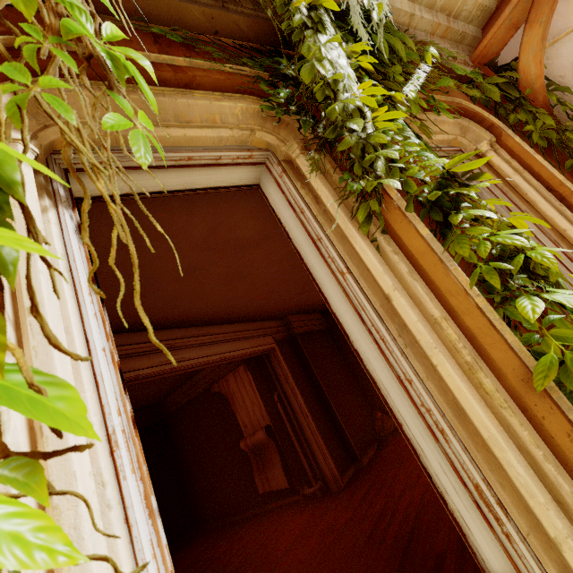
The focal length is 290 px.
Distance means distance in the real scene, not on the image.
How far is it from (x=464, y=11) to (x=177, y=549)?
1193 cm

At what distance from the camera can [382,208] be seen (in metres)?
1.47

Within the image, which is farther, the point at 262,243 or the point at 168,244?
the point at 262,243

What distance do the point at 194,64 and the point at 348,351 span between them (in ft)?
26.6

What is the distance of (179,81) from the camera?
57.9 inches

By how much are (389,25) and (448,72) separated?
1.00m

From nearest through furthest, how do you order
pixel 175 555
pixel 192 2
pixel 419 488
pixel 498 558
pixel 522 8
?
pixel 498 558
pixel 192 2
pixel 522 8
pixel 419 488
pixel 175 555

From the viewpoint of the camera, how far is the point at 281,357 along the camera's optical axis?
22.3 ft

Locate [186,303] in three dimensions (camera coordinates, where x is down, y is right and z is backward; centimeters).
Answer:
(27, -155, -446)

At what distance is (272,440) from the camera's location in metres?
6.76

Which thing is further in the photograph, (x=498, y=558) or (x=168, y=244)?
(x=168, y=244)

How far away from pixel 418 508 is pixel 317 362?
404 centimetres

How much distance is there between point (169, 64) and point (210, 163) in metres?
0.48

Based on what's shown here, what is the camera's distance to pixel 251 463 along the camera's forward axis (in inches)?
288

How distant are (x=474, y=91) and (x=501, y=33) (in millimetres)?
1071

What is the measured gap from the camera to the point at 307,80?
59.1 inches

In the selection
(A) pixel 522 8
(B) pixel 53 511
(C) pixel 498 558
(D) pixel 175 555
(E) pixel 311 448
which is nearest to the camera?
(B) pixel 53 511

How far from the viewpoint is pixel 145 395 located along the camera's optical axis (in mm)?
7902

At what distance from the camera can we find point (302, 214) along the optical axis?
1.64 meters

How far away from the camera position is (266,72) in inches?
69.4

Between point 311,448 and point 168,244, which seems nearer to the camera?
point 168,244

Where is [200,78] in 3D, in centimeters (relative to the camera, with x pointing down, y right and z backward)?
(-109, -45, -150)

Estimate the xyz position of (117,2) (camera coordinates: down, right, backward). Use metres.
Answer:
(-1.42, -0.84, -1.43)
